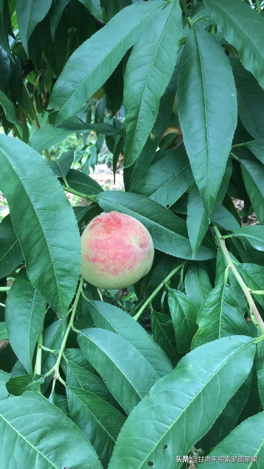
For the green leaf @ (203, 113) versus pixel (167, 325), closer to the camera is the green leaf @ (203, 113).
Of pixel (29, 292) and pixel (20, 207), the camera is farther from pixel (29, 292).
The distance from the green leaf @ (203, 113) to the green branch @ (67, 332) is 203 mm.
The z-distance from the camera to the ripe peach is 391 mm.
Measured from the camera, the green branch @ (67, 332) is 375 mm away.
